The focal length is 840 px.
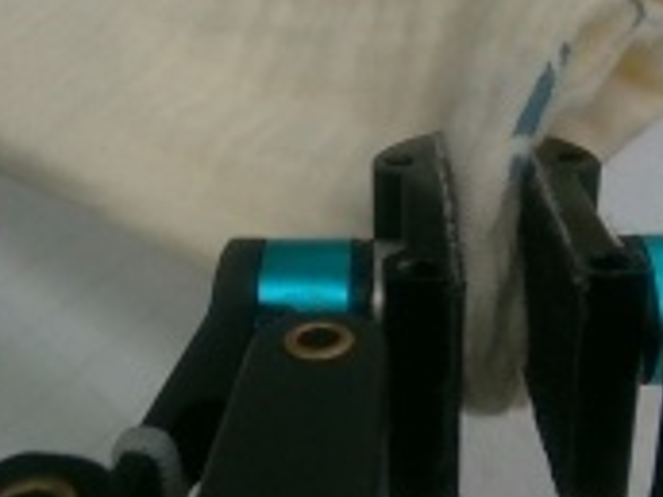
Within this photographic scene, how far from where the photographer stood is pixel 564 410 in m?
0.081

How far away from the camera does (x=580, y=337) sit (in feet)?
0.247

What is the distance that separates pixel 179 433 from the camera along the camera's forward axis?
0.070m

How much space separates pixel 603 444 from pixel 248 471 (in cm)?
3.9

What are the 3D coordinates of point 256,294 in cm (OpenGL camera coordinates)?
(-0.7, -0.4, -8.1)

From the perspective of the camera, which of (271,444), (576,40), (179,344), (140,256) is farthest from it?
(140,256)

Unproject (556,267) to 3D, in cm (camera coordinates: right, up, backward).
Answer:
(2.2, -0.2, -8.2)

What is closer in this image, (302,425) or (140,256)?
(302,425)

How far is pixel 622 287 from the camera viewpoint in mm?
73

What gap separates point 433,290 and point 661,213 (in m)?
0.165

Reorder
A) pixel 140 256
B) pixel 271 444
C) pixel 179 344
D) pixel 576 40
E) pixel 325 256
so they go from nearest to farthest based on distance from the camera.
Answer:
1. pixel 271 444
2. pixel 325 256
3. pixel 576 40
4. pixel 179 344
5. pixel 140 256

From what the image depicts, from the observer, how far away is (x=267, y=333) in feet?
0.228

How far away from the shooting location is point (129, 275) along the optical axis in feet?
0.729

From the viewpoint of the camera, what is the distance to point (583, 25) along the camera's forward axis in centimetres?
11.4

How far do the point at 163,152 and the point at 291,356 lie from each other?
81mm

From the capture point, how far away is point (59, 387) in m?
0.201

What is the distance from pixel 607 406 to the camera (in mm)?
77

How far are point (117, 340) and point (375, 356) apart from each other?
153 millimetres

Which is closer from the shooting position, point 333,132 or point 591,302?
point 591,302

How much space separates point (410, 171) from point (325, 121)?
40mm

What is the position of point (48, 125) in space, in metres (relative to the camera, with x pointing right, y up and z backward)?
(-0.048, 0.021, -0.144)

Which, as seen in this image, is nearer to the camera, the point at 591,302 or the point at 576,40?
the point at 591,302
